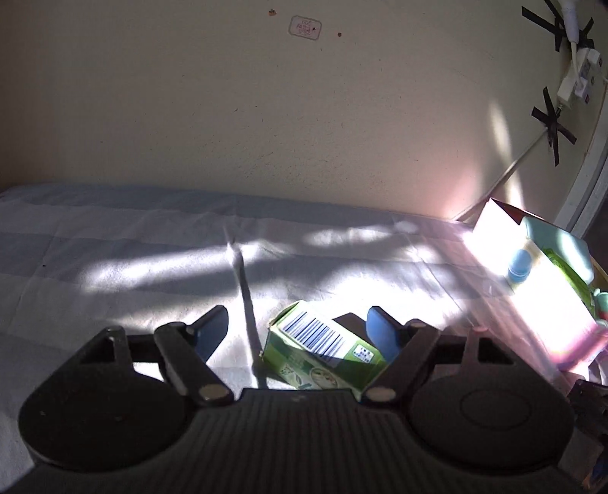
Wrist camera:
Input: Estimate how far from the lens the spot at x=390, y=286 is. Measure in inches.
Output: The spot at x=390, y=286 sits about 10.4 in away.
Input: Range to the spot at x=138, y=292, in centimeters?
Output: Its depth is about 19.5 cm.
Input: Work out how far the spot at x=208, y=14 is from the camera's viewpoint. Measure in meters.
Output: Maybe 0.216 m.
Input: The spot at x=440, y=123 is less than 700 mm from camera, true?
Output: Yep
